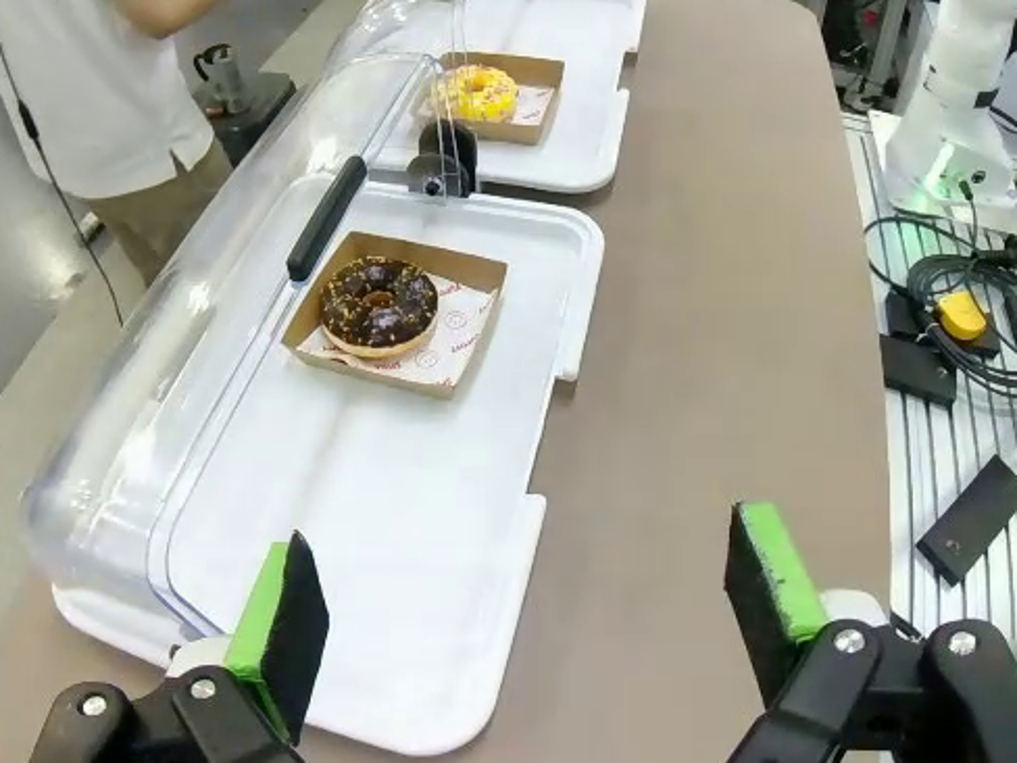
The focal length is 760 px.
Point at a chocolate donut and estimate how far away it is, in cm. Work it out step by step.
Location: (380, 299)
Edges: (322, 294), (435, 313)
Span in the image = √((435 − 322)² + (313 − 294)²) = 115 px
Actual span ≈ 8.9 cm
Distance from the camera = focal length × actual span ÷ span in the image = 760 × 8.9 ÷ 115 = 58.8 cm
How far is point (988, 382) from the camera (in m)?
0.672
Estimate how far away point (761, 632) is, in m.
0.106
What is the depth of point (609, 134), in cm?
72.3
